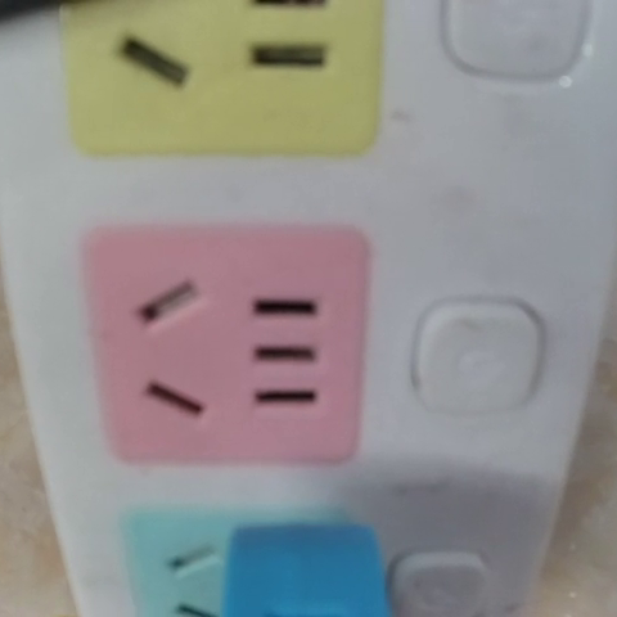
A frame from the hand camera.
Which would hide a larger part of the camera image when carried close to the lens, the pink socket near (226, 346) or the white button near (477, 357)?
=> the pink socket
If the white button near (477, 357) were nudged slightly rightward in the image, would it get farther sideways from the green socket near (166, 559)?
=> yes
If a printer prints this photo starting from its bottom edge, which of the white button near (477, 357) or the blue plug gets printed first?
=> the blue plug
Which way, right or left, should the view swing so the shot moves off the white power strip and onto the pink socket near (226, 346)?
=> left
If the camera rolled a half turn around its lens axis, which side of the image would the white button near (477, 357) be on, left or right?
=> left
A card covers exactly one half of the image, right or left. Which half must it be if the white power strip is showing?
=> left
